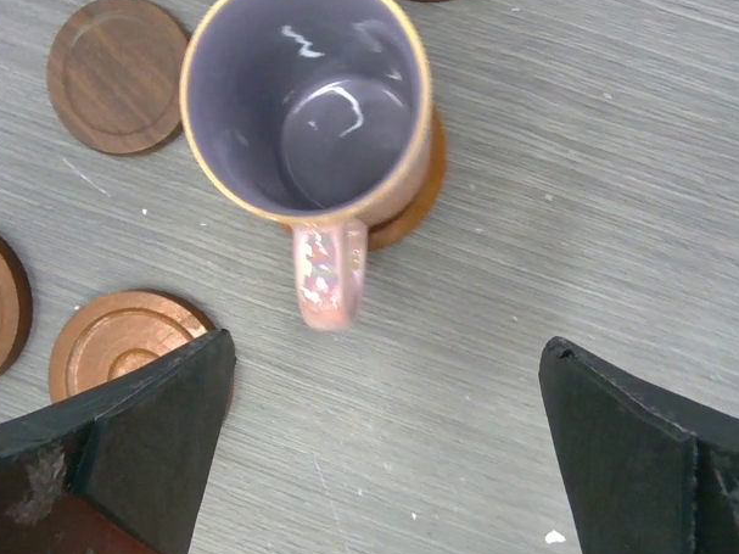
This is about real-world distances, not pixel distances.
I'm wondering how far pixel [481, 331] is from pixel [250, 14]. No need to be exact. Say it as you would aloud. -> Eight inches.
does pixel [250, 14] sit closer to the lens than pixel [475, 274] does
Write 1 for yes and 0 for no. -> 1
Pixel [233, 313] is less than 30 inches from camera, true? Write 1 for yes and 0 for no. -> 1
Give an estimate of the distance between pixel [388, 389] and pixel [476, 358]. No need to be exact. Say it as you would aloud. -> Two inches.
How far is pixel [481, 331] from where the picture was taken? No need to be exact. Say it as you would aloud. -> Twelve inches.
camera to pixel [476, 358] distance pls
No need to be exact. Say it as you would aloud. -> Twelve inches.
